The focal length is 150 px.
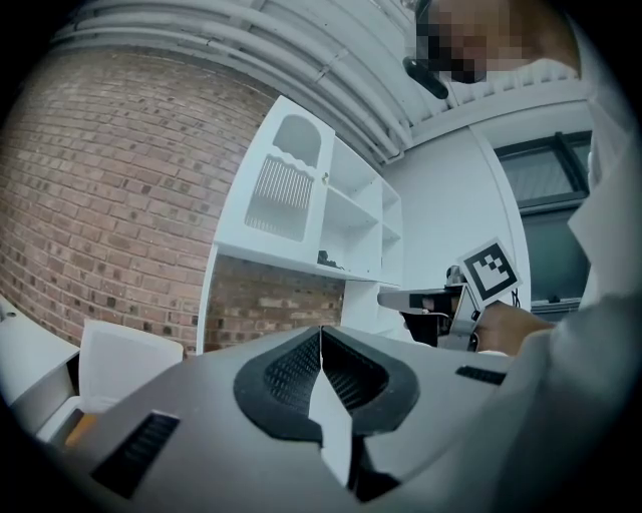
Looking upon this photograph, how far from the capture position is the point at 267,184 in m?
0.410

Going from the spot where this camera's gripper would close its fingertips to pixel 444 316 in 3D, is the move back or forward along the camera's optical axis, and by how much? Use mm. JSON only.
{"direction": "forward", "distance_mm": 41}

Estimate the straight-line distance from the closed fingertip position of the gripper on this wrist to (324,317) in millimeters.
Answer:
850

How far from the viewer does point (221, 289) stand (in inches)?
22.07

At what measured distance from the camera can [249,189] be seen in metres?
0.365

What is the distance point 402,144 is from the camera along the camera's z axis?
1.208 metres

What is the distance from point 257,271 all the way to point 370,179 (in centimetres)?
85.5

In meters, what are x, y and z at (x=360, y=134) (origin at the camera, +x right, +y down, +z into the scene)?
(0.365, -1.074, 1.140)

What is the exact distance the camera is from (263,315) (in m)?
0.663

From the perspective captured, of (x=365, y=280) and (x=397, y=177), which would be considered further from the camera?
(x=397, y=177)

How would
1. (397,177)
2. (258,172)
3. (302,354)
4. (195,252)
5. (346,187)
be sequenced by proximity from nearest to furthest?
(302,354) → (258,172) → (195,252) → (346,187) → (397,177)

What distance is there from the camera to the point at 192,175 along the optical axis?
0.501 m

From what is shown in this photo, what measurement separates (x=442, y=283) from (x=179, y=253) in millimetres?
1549

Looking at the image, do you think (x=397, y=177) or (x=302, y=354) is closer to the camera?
(x=302, y=354)

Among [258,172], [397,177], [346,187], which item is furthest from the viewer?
[397,177]

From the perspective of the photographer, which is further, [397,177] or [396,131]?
[397,177]

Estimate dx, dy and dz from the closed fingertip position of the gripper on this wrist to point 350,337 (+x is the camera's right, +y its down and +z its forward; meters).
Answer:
(0.011, -0.001, -0.024)

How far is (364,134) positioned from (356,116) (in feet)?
0.640

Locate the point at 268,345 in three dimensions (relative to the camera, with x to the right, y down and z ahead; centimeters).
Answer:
(-2.9, 5.2, 7.5)

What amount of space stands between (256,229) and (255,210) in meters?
0.058

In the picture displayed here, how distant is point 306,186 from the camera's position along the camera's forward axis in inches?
19.50

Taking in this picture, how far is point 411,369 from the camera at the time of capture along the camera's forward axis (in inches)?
1.95

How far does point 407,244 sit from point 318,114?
54.30 inches

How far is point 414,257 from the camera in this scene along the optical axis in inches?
45.22

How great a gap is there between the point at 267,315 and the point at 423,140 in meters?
2.006

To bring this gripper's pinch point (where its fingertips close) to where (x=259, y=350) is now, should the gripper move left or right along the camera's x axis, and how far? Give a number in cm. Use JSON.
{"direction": "left", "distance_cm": 4.0}

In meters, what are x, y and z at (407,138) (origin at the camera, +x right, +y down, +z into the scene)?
(0.779, -1.022, 1.046)
